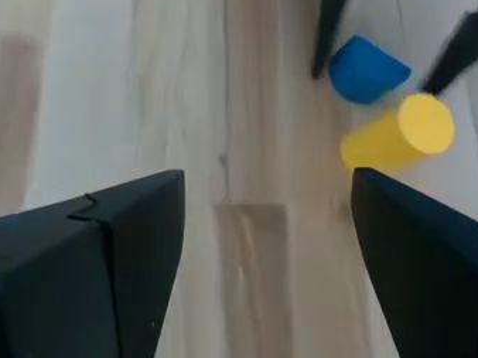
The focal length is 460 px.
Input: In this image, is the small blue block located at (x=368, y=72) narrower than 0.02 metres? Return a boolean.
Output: False
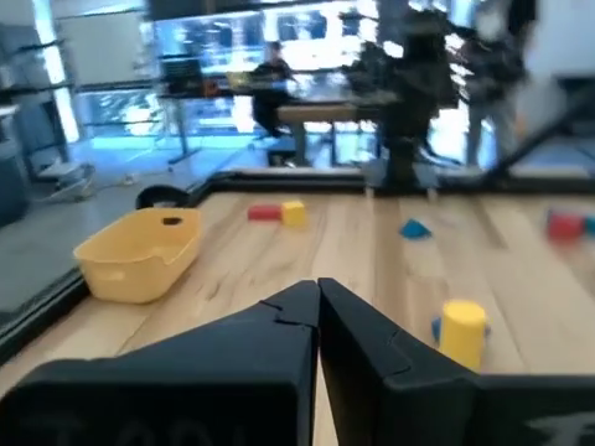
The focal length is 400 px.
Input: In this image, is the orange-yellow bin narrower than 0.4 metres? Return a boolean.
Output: True
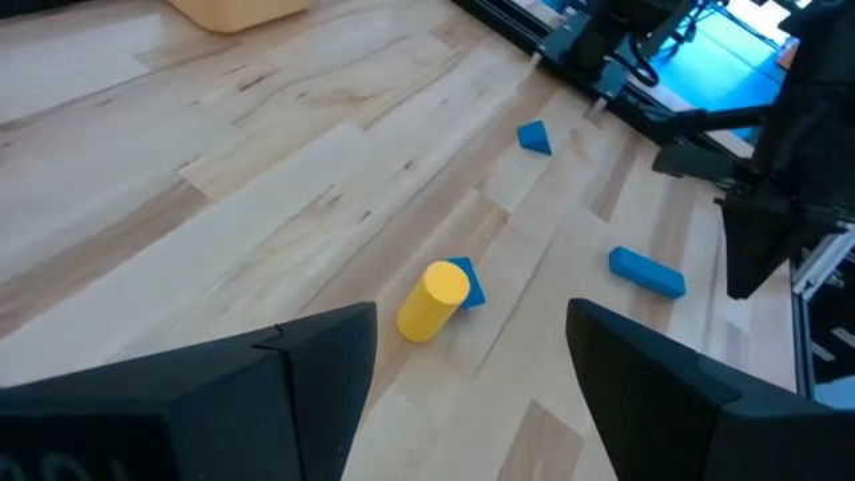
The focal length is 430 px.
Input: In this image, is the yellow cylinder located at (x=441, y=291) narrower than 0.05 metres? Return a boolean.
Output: True
